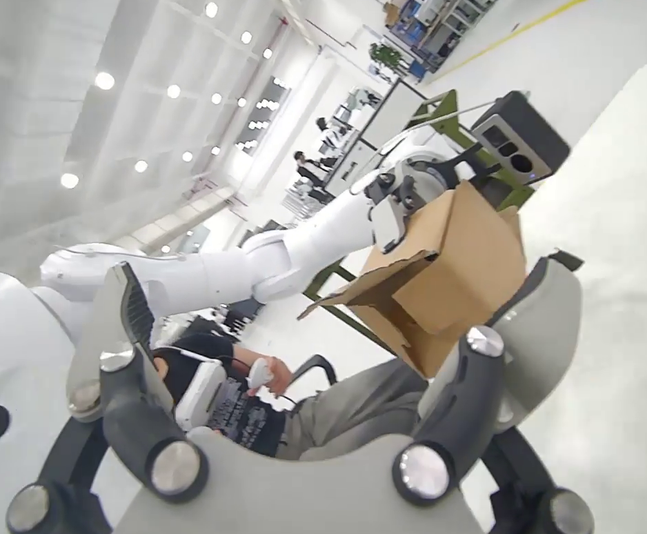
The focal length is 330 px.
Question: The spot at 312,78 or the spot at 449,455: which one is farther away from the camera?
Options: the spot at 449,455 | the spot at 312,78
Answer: the spot at 312,78

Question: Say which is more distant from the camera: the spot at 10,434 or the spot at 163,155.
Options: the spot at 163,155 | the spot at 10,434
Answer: the spot at 163,155

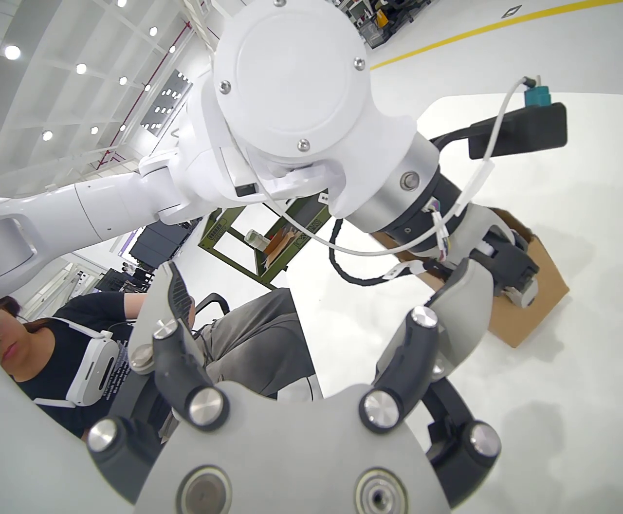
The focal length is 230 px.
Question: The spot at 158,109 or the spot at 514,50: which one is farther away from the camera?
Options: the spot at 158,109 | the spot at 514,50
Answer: the spot at 158,109

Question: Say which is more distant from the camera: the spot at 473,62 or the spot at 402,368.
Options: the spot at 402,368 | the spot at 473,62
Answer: the spot at 473,62

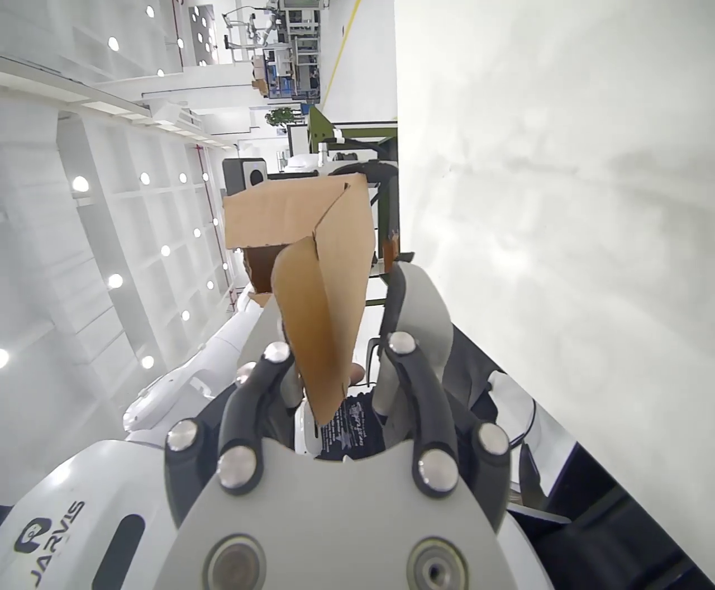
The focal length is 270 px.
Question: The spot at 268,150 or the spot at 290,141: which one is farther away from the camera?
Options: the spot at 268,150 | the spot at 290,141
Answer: the spot at 268,150

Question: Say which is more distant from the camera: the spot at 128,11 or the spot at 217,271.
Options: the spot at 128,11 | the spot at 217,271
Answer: the spot at 217,271

